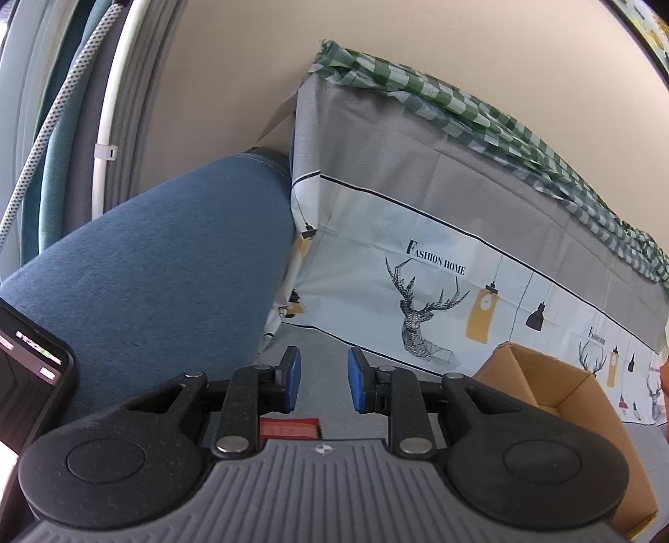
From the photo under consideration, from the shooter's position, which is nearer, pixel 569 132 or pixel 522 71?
pixel 522 71

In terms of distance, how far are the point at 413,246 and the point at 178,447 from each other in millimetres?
564

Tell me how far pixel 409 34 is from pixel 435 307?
641 mm

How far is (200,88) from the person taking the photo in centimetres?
62.1

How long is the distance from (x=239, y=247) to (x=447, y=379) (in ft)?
0.72

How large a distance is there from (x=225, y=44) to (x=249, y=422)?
0.82m

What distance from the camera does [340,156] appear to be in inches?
20.44

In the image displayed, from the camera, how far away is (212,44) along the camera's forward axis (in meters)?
0.56

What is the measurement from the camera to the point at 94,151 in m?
0.43

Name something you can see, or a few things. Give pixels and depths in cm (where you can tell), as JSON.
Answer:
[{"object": "blue cushion", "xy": [167, 258]}, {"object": "green checked cover", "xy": [481, 108]}, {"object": "box", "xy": [557, 401], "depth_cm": 45.5}, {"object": "phone", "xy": [25, 376]}]

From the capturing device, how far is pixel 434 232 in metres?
0.57

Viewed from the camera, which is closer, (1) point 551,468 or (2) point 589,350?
(1) point 551,468

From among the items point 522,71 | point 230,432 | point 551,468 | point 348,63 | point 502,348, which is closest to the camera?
point 551,468

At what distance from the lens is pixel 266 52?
58.2cm

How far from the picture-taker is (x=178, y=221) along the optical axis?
0.756 feet

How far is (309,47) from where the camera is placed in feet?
1.89

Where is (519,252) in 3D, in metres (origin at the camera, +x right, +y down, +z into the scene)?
(0.427, -0.061, 0.588)

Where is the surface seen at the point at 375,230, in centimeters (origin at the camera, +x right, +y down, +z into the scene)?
(9.1, -9.1, 55.9)
